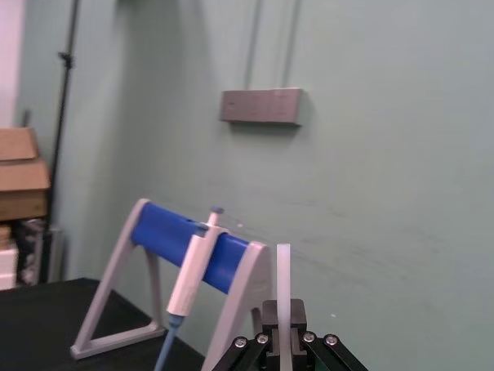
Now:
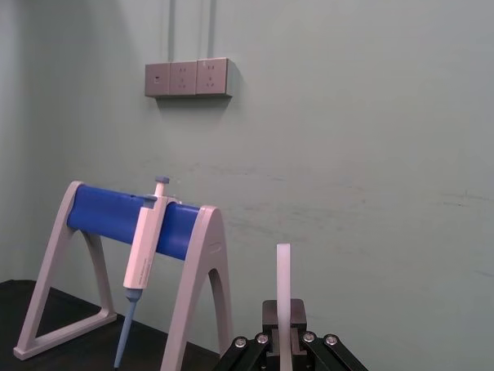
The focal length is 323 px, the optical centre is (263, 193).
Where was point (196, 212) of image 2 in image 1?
[245, 246]
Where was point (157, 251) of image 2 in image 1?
[203, 280]
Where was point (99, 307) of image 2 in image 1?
[150, 319]
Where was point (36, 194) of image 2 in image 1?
[117, 201]
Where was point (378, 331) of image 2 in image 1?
out of view
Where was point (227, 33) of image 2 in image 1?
[303, 64]
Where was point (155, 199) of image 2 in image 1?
[207, 229]
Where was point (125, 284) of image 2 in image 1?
[168, 309]
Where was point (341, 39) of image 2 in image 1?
[423, 74]
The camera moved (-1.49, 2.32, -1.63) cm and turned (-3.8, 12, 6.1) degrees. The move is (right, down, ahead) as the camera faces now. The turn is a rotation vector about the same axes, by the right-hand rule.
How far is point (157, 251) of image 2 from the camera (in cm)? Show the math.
In image 1: (203, 280)
Lens distortion: small
Corrected for the turn = (203, 280) rotated by (3.8, -12, -6.1) degrees = (140, 272)
Parallax in y = 272 - 251 = 21 px
Pixels from centre = 272 - 193 = 79 px
Depth = (focal length * move down - pixels from centre * move ahead) / parallax = (323 * 2.32 - 79 * (-1.63)) / 21 = (749.36 - (-128.77)) / 21 = 878.13 / 21 = 41.8 cm
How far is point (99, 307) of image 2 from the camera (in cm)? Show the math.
In image 1: (150, 319)
Lens distortion: small
Corrected for the turn = (150, 319) rotated by (3.8, -12, -6.1) degrees = (86, 321)
Parallax in y = 321 - 307 = 14 px
Pixels from centre = 321 - 193 = 128 px
Depth = (focal length * move down - pixels from centre * move ahead) / parallax = (323 * 2.32 - 128 * (-1.63)) / 14 = (749.36 - (-208.64)) / 14 = 958 / 14 = 68.4 cm
